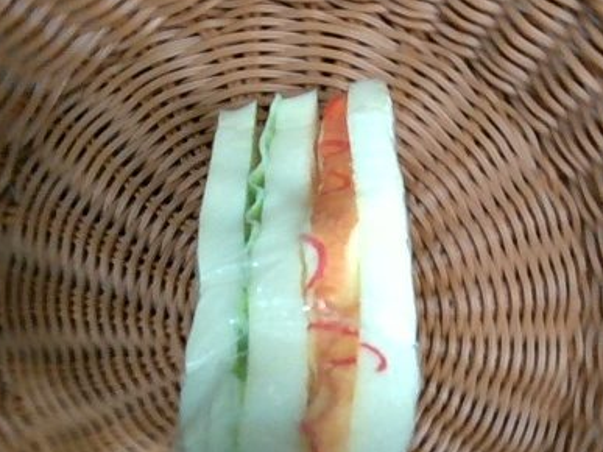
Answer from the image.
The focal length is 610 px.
(1) Find the distance between point (42,74) and the camera.
Solution: Approximately 8.2 inches
(2) depth from camera for point (36,281)
Solution: Approximately 8.7 inches
(3) More than 5 inches between the camera and point (187,184)? Yes or no?
Solution: Yes
